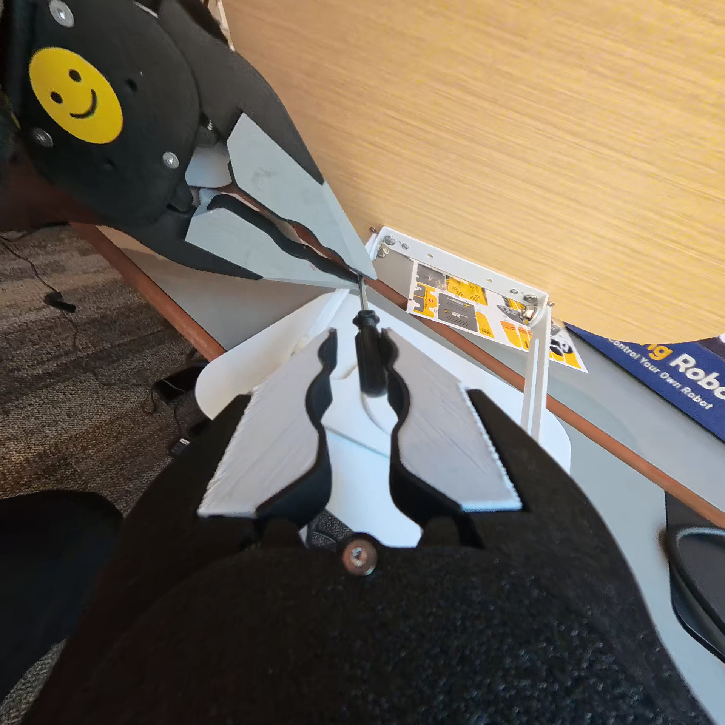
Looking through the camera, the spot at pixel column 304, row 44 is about 15.4 centimeters away.
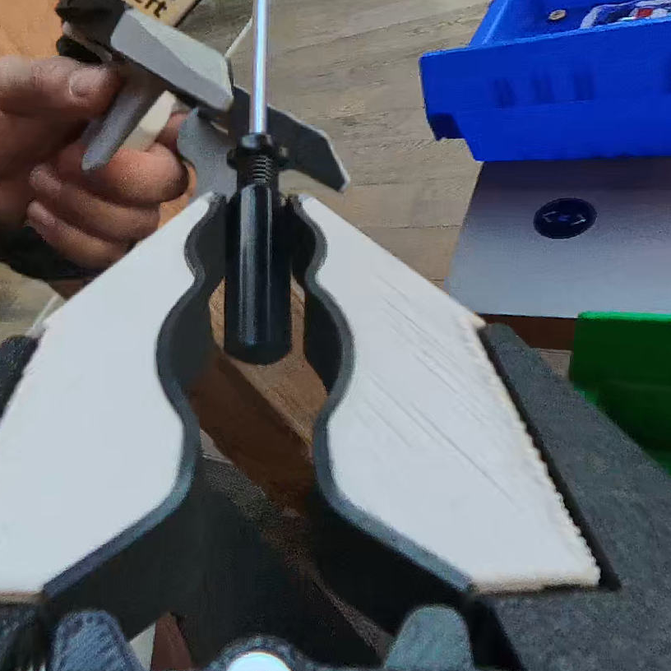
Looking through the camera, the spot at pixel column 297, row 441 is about 93.2 centimeters away.
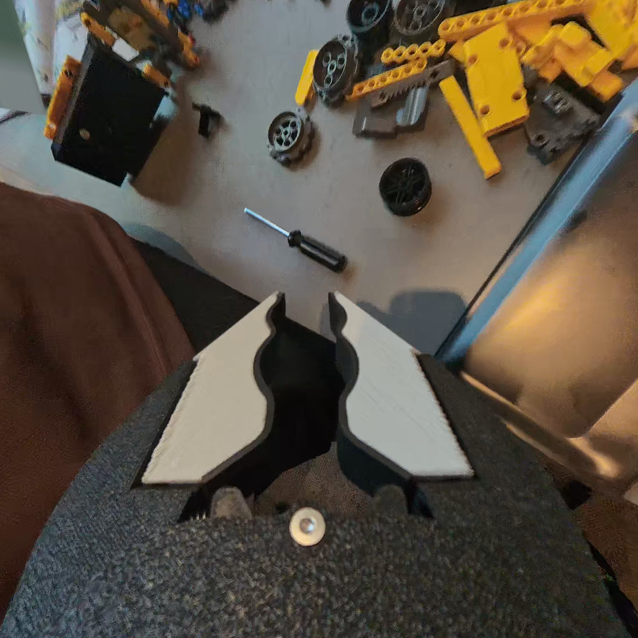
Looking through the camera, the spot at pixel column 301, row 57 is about 25.2 centimeters away.
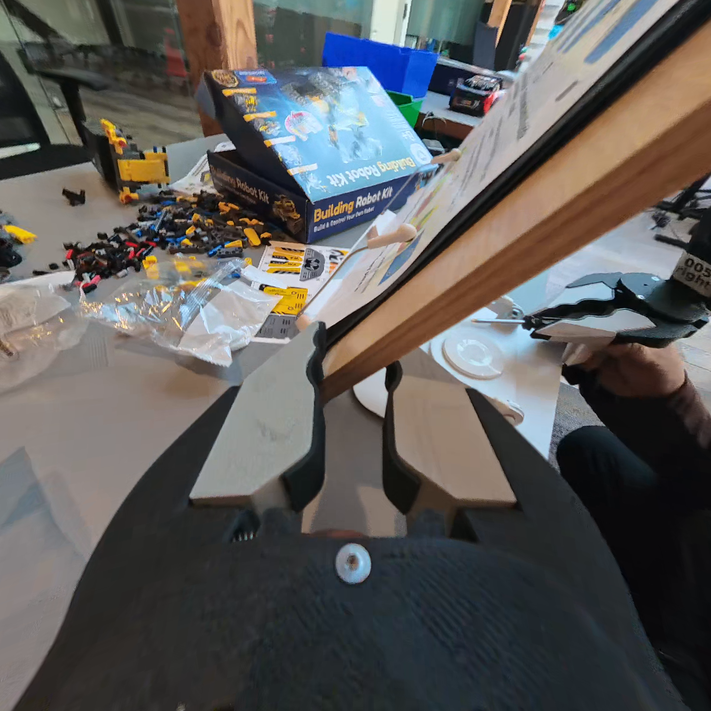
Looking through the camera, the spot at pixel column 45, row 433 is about 20.7 centimeters away.
